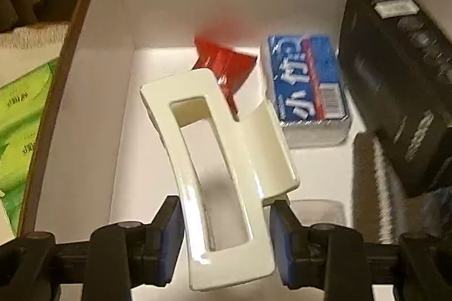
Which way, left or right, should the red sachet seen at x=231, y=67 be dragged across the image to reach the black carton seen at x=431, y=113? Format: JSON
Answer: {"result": "right"}
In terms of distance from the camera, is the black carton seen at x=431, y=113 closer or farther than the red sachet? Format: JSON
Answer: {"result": "closer"}
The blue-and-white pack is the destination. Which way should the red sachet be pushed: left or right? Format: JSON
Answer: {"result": "right"}
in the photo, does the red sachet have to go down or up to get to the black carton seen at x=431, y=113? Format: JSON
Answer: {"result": "down"}
